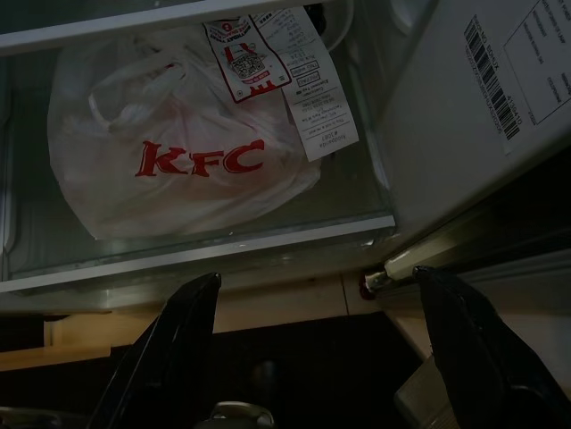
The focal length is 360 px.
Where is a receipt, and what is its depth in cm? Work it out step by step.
Location: (294, 80)
Endpoints: (283, 90), (335, 70)
Apparent size = √((335 − 283)² + (90 − 70)²) = 56 px
Actual size ≈ 5.1 cm
Depth = focal length × actual size / apparent size = 360 × 5.1 / 56 = 32.8 cm
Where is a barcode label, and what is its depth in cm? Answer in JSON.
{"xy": [500, 71], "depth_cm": 16.0}
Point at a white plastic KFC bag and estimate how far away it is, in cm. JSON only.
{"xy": [179, 152], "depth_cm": 30.4}
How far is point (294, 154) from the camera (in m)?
0.33
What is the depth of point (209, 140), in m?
0.30
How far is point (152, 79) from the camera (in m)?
0.30
